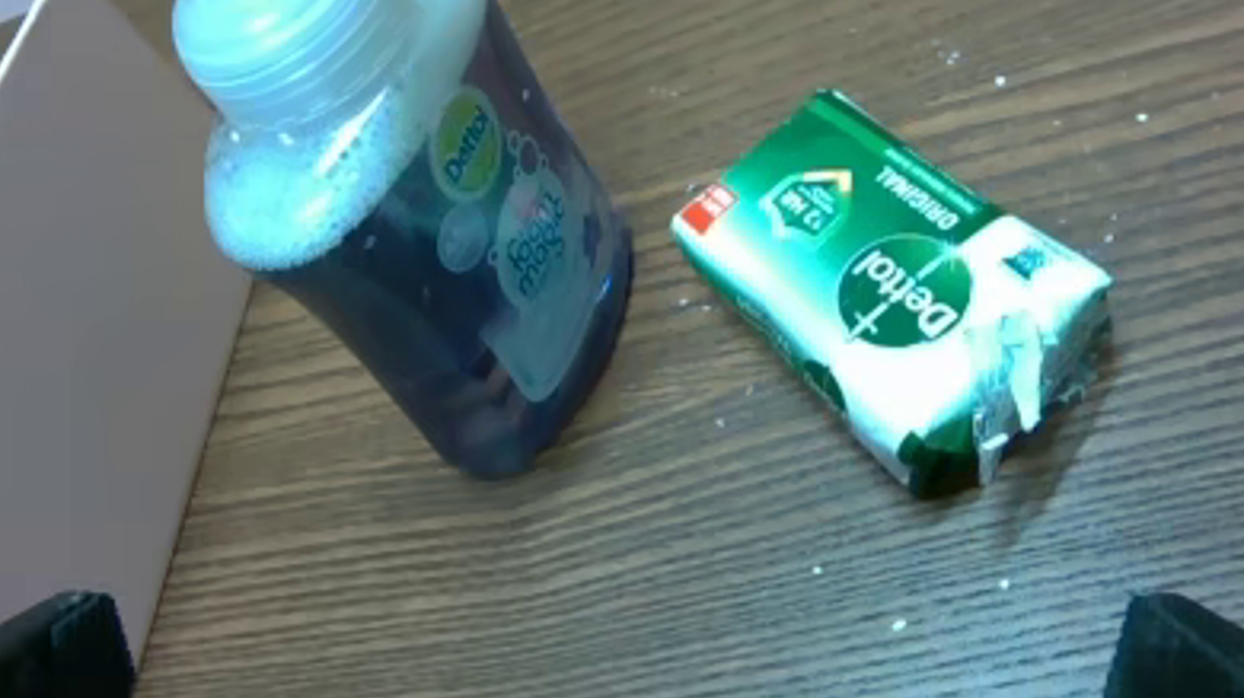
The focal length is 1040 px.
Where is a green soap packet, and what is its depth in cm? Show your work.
Position in the image: (920, 301)
Edge pixels: (801, 378), (981, 198)
Size in the image = sqrt((981 - 801)**2 + (378 - 198)**2) = 255 px
Real size ~ 5.4 cm
Distance = focal length * real size / size in the image = 1040 * 5.4 / 255 = 22.0 cm
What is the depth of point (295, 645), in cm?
25.0
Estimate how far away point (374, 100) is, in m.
0.19
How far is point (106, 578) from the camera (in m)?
0.25
